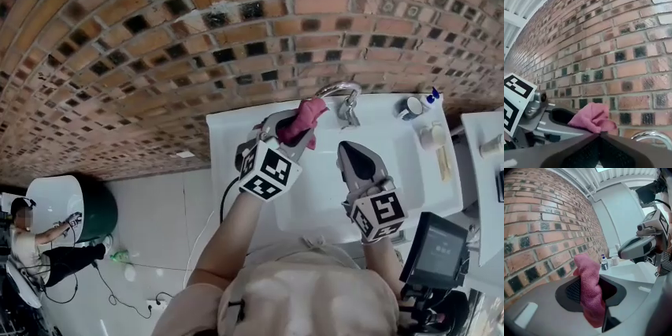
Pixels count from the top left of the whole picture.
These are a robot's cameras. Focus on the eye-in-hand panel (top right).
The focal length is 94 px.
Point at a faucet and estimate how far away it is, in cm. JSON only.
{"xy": [653, 133], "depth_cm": 21.0}
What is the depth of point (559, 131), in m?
0.14
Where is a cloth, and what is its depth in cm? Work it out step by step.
Position in the image: (593, 117)
Edge pixels: (577, 112), (615, 123)
Size in pixels = sqrt((615 - 577)**2 + (123 - 112)**2) = 40 px
Physical size ~ 7.7 cm
Depth = focal length * physical size / size in pixels = 94 * 7.7 / 40 = 18.1 cm
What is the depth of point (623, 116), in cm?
33.6
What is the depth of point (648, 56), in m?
0.30
